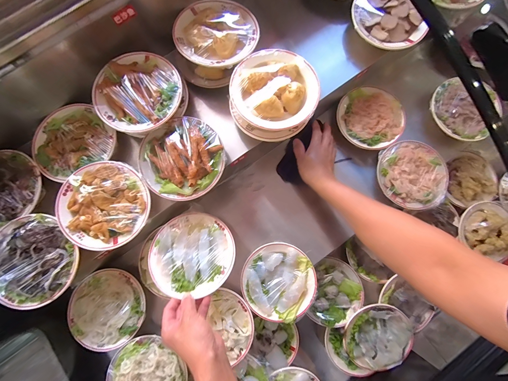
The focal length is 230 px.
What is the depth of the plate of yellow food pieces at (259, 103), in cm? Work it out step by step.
Opposite edges: (274, 48), (274, 141)
True size ~ 16.5 cm
Size in pixels = 141 - 48 = 93 px
Distance from the camera = focal length * true size / size in pixels = 230 * 16.5 / 93 = 40.8 cm
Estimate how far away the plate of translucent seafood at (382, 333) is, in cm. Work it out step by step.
Opposite edges: (343, 337), (413, 337)
True size ~ 15.9 cm
Size in pixels = 413 - 343 = 70 px
Distance from the camera = focal length * true size / size in pixels = 230 * 15.9 / 70 = 52.2 cm
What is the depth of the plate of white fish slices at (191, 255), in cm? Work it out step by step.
Opposite edges: (147, 255), (235, 255)
True size ~ 16.5 cm
Size in pixels = 235 - 147 = 88 px
Distance from the camera = focal length * true size / size in pixels = 230 * 16.5 / 88 = 43.1 cm
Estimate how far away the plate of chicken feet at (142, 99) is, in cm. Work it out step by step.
Opposite edges: (91, 94), (183, 94)
True size ~ 16.4 cm
Size in pixels = 183 - 91 = 92 px
Distance from the camera = focal length * true size / size in pixels = 230 * 16.4 / 92 = 41.0 cm
